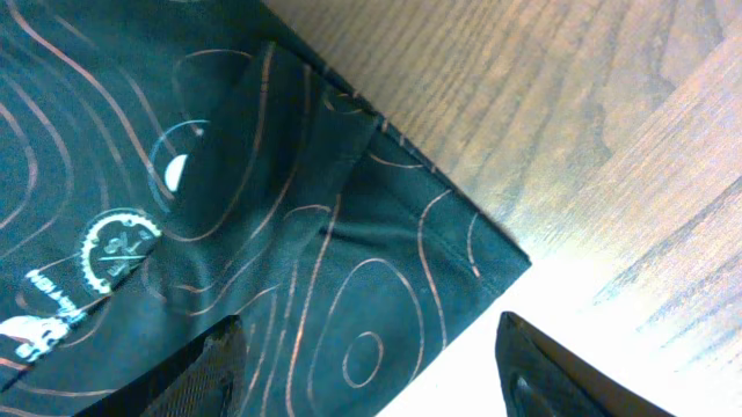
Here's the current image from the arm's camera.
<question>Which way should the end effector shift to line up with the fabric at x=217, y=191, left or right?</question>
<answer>left</answer>
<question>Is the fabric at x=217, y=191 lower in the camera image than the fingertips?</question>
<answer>no</answer>
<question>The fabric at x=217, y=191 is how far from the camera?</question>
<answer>6.3 inches</answer>
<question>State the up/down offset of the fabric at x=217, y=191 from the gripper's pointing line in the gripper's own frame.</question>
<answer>up by 0.4 inches</answer>
